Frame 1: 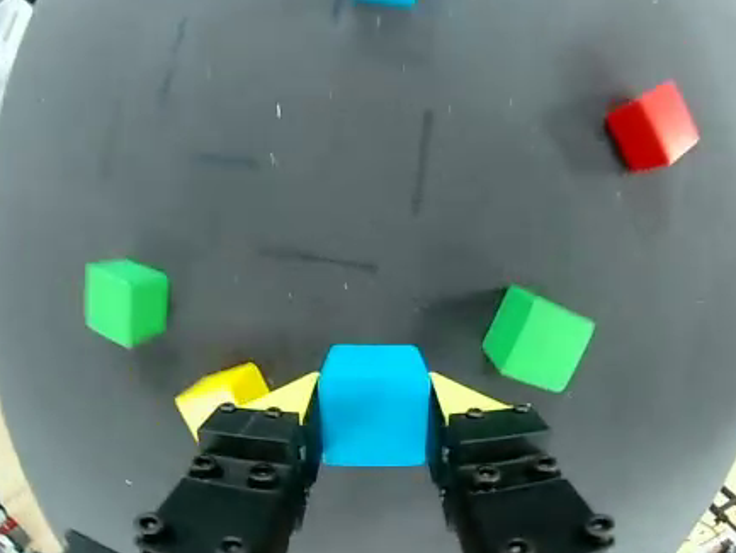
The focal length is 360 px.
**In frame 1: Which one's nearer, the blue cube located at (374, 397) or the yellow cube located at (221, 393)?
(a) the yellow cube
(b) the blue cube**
b

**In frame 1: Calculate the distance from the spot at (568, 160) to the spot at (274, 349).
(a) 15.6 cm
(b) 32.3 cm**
a

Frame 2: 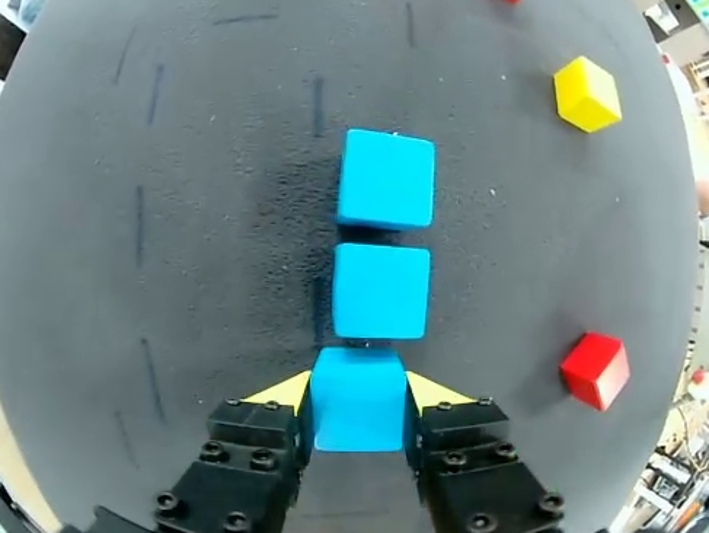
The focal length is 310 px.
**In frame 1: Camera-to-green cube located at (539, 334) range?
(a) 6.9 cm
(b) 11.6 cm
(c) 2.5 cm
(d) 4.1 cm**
b

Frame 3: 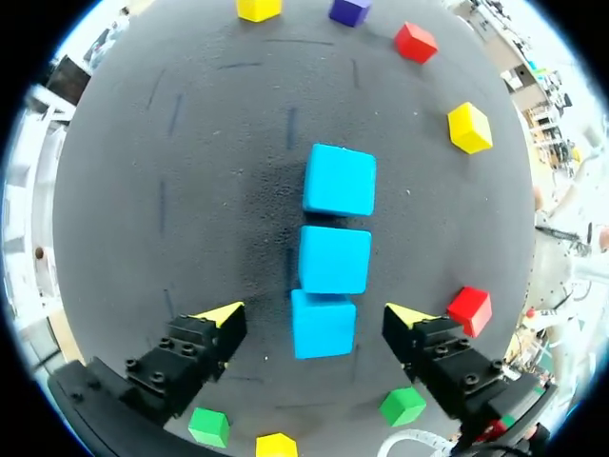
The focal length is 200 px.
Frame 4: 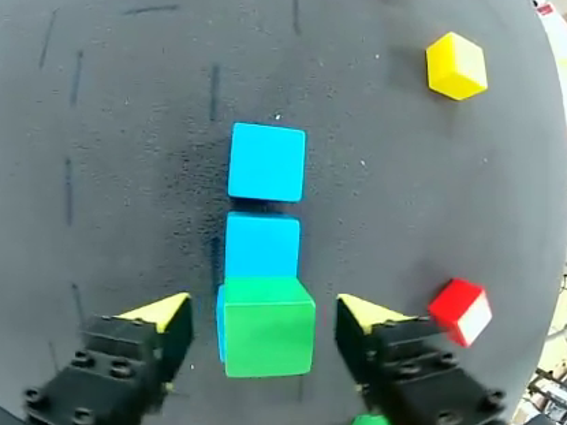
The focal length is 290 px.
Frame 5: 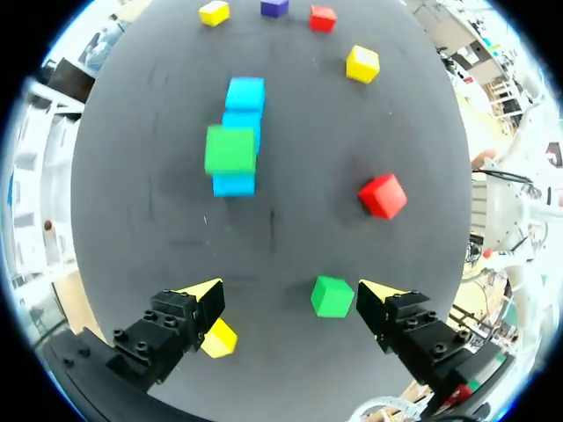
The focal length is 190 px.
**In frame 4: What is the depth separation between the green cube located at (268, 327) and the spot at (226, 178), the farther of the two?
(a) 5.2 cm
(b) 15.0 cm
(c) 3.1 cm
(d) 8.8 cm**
a

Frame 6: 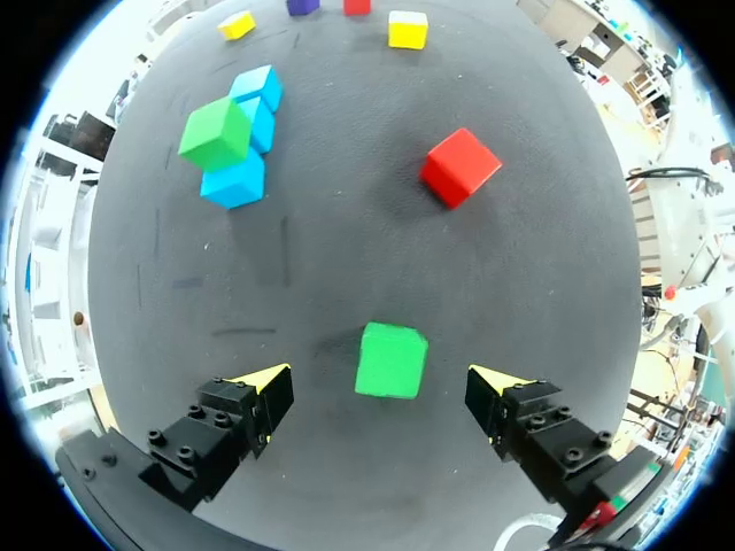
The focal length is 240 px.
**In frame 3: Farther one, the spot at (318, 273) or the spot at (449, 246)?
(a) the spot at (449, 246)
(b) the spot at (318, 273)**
a

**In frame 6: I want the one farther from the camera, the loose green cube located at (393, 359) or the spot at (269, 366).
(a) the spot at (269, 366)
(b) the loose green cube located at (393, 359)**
a

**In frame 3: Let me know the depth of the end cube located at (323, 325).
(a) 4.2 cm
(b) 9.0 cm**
b

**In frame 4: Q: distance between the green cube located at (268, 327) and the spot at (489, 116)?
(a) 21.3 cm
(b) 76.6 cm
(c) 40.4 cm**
a

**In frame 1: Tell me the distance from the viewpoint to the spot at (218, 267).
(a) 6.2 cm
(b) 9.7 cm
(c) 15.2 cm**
c

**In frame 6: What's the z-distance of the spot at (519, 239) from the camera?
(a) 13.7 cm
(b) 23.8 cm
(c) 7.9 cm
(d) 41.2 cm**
a

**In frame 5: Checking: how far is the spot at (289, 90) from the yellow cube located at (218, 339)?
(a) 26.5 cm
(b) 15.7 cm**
a

